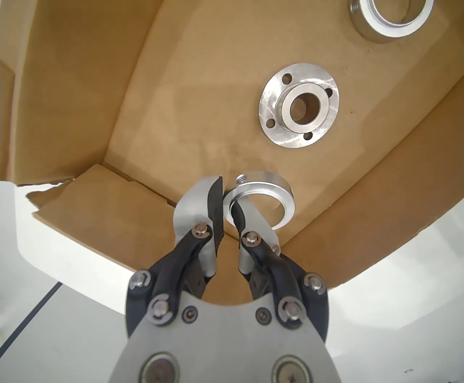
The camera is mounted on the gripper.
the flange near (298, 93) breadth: 5.5 cm
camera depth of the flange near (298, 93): 10.5 cm
